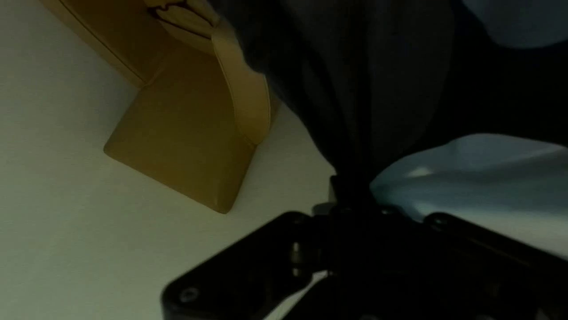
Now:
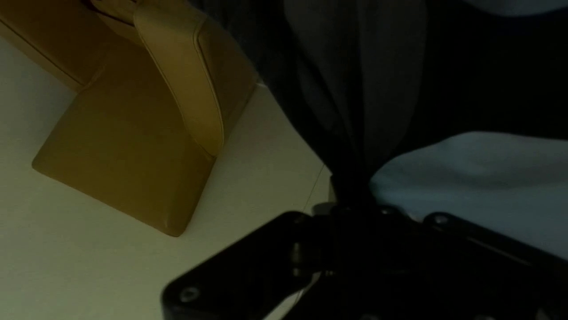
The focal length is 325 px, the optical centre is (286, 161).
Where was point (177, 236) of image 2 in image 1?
[225, 213]
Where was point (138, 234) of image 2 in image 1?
[191, 211]
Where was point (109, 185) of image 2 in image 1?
[167, 168]
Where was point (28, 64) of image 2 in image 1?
[101, 64]
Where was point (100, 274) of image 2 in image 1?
[160, 244]
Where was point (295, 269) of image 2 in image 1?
on the gripper
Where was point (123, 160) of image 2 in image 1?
[179, 147]
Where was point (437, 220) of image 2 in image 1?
on the gripper
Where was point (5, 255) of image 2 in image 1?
[83, 225]
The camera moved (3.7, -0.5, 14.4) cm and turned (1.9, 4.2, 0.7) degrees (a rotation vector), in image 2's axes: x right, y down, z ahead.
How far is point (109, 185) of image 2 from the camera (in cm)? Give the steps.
In image 1: (167, 168)
Lens distortion: small
Without the rotation = (167, 168) rotated by (-1.9, -4.2, -0.7) degrees = (139, 181)
Disparity in x = 139 − 109 = 30 px
Pixels from centre = 139 − 286 = -147 px
Depth = (focal length × move right − pixels from centre × move ahead) ÷ disparity = (325 × 3.7 − (-147) × 14.4) ÷ 30 = (1202.5 − (-2116.8)) ÷ 30 = 3319.3 ÷ 30 = 110.6 cm
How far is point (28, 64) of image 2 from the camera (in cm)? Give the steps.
In image 1: (101, 64)
Lens distortion: small
Without the rotation = (101, 64) rotated by (-1.9, -4.2, -0.7) degrees = (69, 74)
Disparity in x = 69 − 28 = 41 px
Pixels from centre = 69 − 286 = -217 px
Depth = (focal length × move right − pixels from centre × move ahead) ÷ disparity = (325 × 3.7 − (-217) × 14.4) ÷ 41 = (1202.5 − (-3124.8)) ÷ 41 = 4327.3 ÷ 41 = 105.5 cm
